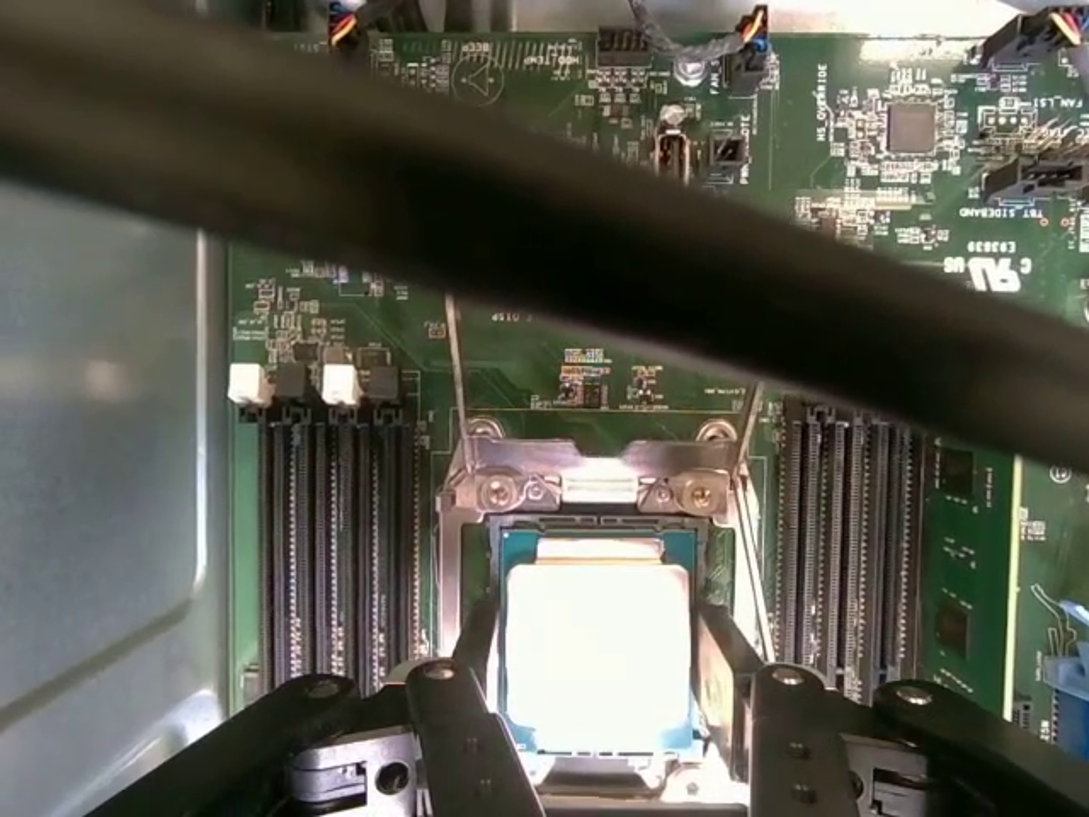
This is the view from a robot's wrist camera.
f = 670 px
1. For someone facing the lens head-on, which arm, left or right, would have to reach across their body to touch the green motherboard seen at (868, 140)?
Right.
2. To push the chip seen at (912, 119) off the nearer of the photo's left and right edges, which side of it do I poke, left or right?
Left.
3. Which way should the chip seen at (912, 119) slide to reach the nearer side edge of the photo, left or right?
Right.
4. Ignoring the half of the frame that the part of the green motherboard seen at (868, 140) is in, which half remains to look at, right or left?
Left.
